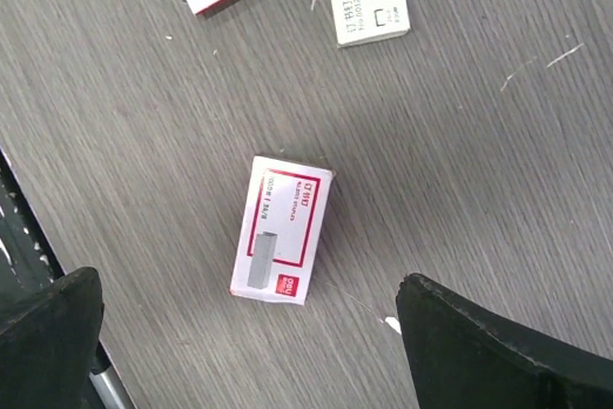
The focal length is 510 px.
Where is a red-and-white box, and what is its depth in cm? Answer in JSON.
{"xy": [290, 186], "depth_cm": 23.2}
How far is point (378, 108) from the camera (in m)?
0.237
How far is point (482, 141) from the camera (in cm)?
23.4
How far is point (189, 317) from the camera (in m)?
0.268
